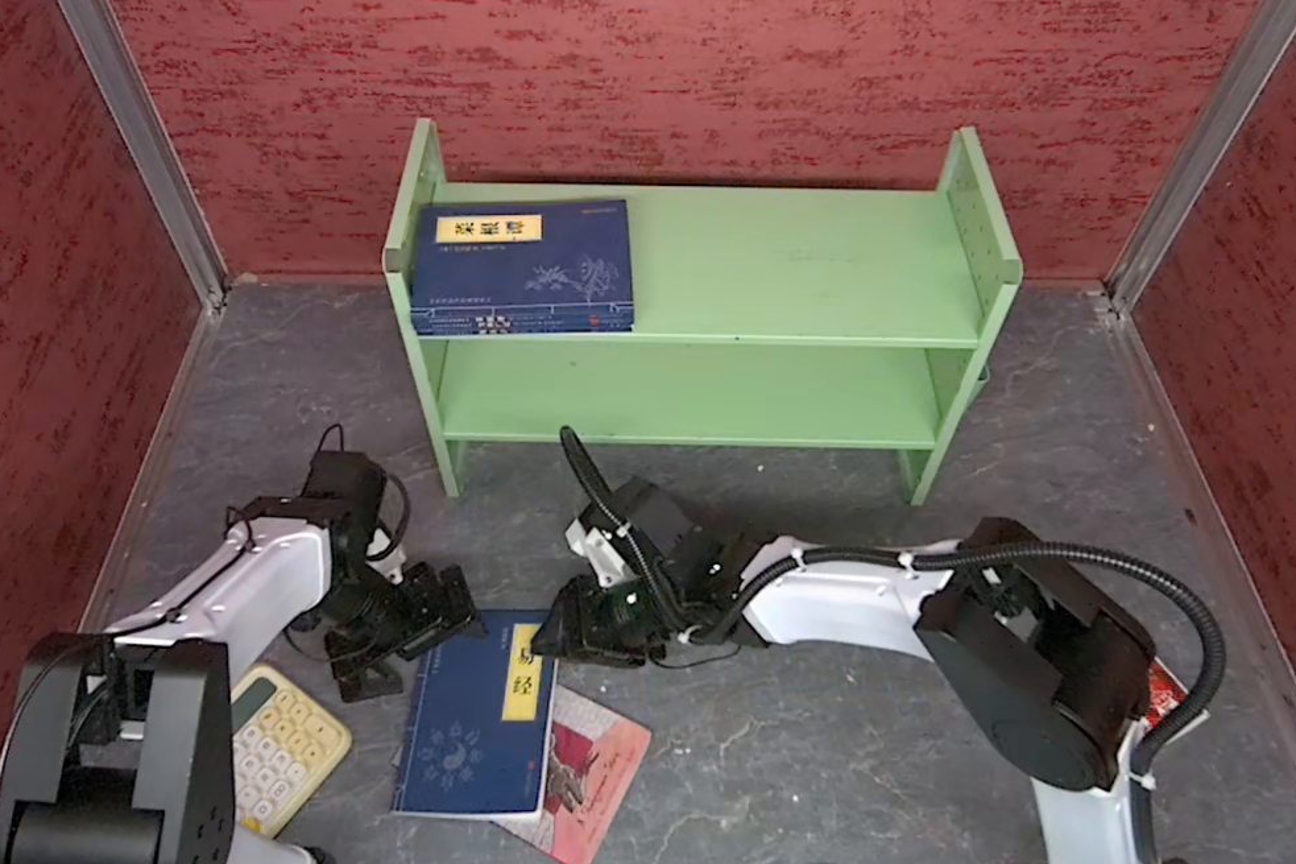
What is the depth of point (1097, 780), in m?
0.526
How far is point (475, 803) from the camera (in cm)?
82.6
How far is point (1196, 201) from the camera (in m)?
1.132
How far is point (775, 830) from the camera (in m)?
0.818
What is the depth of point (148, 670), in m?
0.486
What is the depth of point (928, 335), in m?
0.815
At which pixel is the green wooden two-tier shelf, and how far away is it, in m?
(758, 318), 0.820 m
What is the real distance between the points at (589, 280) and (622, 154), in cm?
34.7
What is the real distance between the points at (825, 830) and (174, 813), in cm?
57.3
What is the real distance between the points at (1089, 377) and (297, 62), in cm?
98.3
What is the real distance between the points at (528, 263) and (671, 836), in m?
0.507
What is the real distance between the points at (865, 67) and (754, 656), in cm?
62.1
